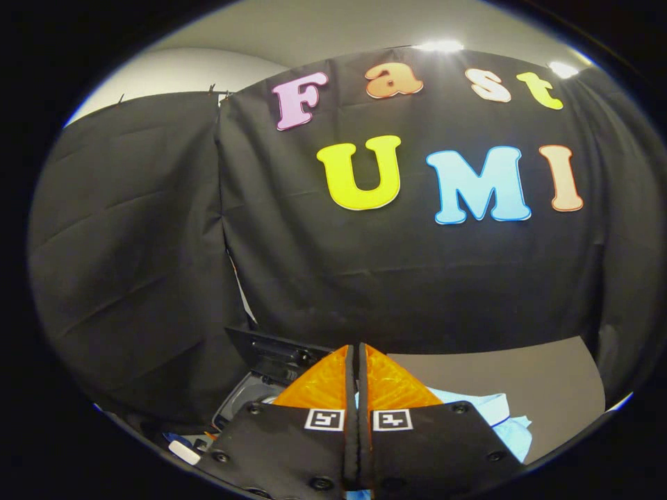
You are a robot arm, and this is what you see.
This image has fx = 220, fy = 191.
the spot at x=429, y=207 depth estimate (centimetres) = 70.7
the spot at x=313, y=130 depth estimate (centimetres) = 77.6
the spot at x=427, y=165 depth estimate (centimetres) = 67.2
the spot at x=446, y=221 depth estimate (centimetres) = 70.2
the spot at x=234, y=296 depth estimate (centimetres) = 92.4
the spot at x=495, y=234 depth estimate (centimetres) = 62.6
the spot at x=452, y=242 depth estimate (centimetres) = 69.9
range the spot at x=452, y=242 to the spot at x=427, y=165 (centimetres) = 32.1
